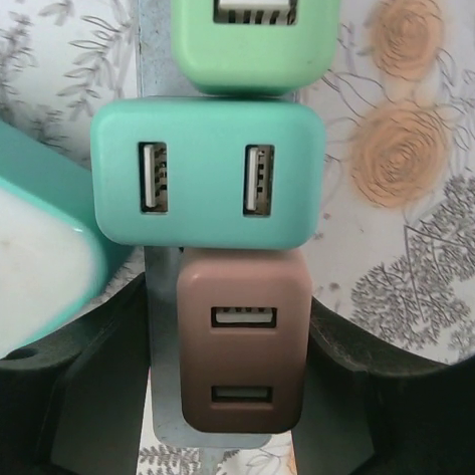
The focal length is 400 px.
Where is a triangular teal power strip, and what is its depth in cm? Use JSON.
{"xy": [8, 159], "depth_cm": 9.6}
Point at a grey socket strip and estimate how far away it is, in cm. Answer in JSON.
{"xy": [154, 53], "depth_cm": 9.6}
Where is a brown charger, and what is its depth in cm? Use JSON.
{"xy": [244, 354], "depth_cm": 8.5}
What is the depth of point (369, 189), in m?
0.153
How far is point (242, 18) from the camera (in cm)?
6.3
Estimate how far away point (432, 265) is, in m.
0.170
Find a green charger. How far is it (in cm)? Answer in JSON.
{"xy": [254, 38], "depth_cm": 6.2}
